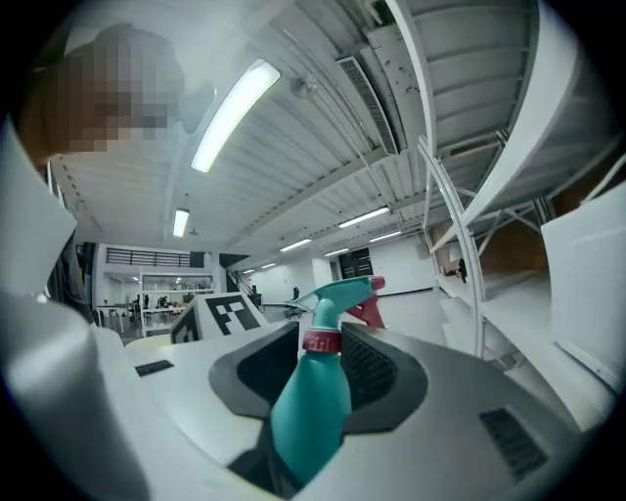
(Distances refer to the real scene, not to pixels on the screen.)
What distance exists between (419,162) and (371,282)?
9.799ft

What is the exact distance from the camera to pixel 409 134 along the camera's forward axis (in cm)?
120.3

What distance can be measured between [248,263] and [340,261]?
332.5 centimetres

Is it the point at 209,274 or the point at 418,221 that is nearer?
the point at 209,274

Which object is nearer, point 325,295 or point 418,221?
point 325,295

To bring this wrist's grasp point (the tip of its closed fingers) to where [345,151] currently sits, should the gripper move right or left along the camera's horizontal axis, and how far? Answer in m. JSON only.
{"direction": "right", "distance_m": 0.394}

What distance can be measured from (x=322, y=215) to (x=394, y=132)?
99.42 inches

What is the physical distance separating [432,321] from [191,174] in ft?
16.111

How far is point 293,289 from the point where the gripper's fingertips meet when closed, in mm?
5244

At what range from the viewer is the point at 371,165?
180.9 centimetres

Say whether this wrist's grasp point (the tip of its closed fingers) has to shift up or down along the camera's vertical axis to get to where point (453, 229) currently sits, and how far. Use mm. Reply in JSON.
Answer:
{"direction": "up", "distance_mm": 184}

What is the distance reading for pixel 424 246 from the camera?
473.1 centimetres

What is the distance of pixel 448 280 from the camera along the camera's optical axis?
4.247 feet

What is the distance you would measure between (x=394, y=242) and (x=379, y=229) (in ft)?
2.700

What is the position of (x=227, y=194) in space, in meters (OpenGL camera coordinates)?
(-1.506, 0.953, -2.158)

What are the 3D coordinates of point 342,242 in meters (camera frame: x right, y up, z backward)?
(0.967, 0.338, -5.532)

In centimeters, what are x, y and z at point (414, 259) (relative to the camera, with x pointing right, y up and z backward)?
(358.3, -32.2, -489.0)

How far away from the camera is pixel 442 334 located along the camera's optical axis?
1851 millimetres

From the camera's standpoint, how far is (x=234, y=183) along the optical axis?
196.7 centimetres

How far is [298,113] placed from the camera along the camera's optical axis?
117.6cm

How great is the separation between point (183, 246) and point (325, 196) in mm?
4248

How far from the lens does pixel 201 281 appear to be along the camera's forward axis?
340.2 centimetres

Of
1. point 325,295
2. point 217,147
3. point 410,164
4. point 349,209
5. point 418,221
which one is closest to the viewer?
point 325,295

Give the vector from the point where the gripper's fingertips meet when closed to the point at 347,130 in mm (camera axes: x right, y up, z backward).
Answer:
(359, 1455, -1311)

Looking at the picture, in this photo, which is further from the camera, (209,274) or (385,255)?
(385,255)

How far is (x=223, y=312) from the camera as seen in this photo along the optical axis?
115 mm

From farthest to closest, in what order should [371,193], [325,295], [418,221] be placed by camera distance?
[418,221], [371,193], [325,295]
